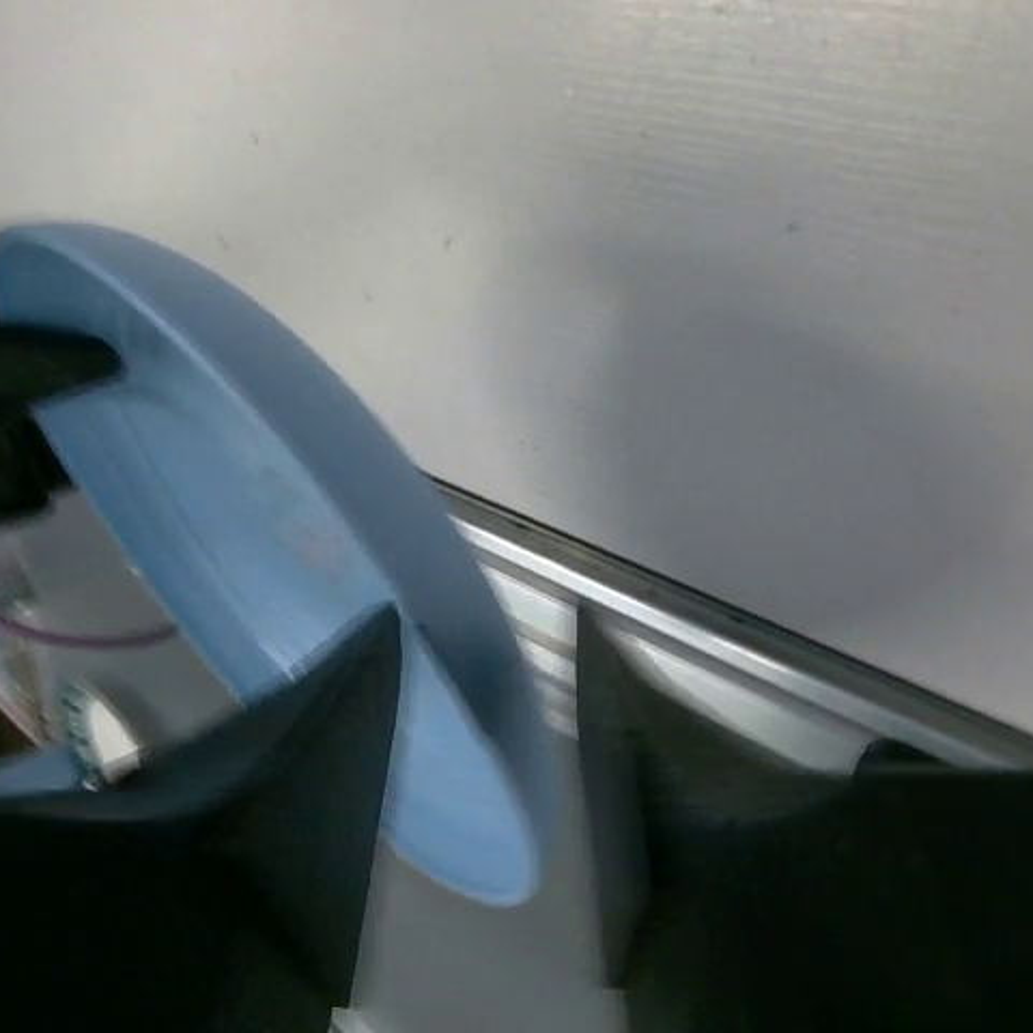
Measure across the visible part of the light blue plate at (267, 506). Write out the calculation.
True span ≈ 16.6 cm
Opposite edges: (27, 226), (548, 845)
Span in the image = √((548 - 27)² + (845 - 226)²) = 809 px
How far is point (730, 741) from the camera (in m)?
0.085
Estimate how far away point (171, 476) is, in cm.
26.4
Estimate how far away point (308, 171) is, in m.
0.389
